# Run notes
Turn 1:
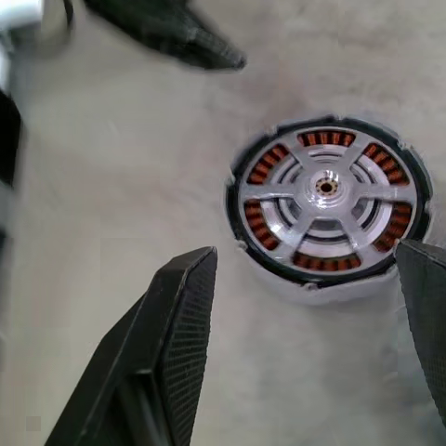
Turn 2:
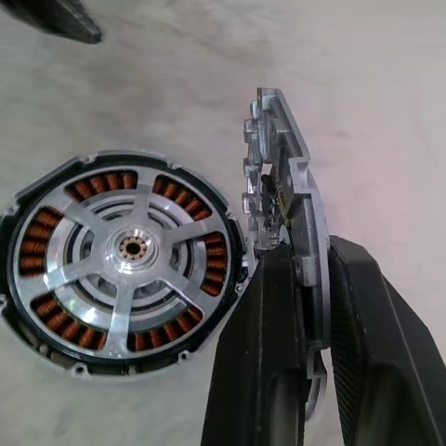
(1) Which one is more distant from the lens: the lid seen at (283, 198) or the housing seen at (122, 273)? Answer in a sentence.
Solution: Between the lid seen at (283, 198) and the housing seen at (122, 273), the one lying at greater depth is the housing.
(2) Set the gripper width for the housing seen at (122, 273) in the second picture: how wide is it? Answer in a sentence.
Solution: The real-world width of the housing seen at (122, 273) in the second picture is close to 9.8cm.
